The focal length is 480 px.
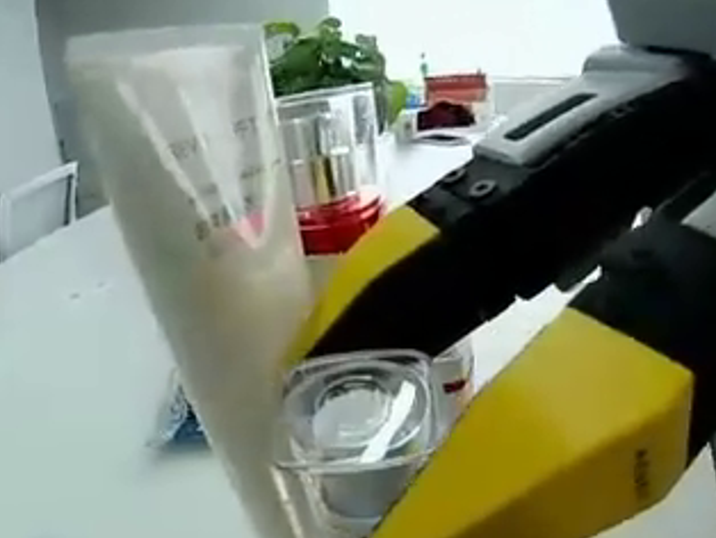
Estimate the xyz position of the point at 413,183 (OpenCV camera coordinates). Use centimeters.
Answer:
(8.5, -13.6, 74.7)

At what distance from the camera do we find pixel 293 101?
0.435 ft

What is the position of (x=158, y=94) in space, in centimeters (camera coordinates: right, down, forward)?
(-3.9, -3.6, 8.5)

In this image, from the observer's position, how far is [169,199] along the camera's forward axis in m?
0.09

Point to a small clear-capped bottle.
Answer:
(363, 436)

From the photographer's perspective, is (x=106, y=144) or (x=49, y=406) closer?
(x=106, y=144)

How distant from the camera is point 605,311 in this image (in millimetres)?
54

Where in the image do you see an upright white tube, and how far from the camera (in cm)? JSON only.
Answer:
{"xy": [197, 192], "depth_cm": 9.4}

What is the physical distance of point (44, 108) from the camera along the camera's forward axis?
2363 mm

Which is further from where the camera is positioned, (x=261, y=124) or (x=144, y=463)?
(x=144, y=463)

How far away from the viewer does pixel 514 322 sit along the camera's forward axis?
12.51 inches

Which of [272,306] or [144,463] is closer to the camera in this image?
[272,306]

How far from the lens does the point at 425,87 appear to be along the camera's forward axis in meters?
1.55

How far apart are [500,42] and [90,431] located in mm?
2352

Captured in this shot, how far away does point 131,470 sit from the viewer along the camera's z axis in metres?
0.23

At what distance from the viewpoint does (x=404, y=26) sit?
2.22 m

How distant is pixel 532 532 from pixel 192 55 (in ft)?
0.35

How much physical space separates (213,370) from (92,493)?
18.7 centimetres

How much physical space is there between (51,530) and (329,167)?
0.23 meters
